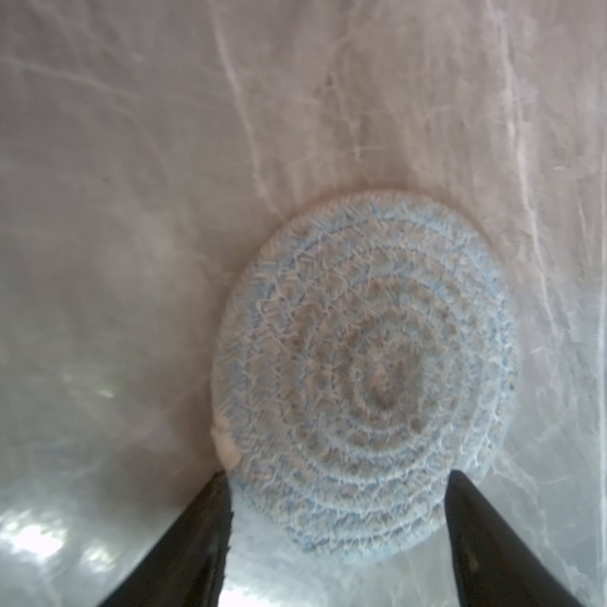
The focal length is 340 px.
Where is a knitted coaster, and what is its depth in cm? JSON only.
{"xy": [365, 368], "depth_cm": 10.8}
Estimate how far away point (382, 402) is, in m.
0.112
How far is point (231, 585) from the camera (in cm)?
10.0
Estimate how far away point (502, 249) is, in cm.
12.3
